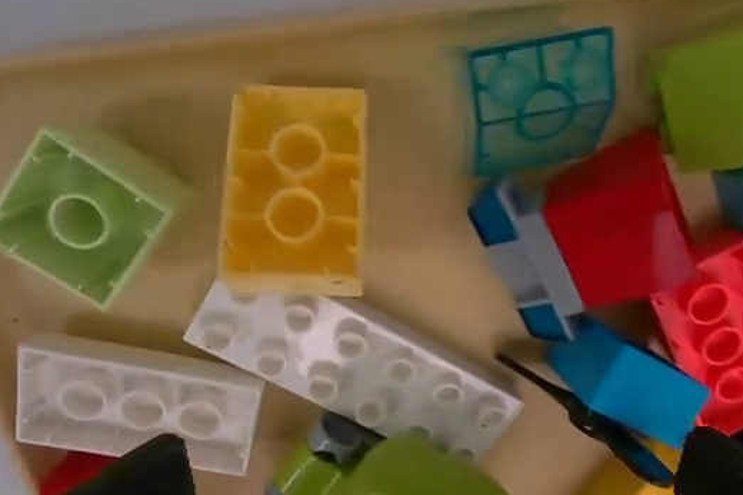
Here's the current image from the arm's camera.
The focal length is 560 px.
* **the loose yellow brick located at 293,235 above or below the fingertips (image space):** above
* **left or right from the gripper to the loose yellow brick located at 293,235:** left
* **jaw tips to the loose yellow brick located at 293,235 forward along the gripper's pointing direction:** 0.048 m
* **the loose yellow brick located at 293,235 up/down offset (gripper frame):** 0.021 m up
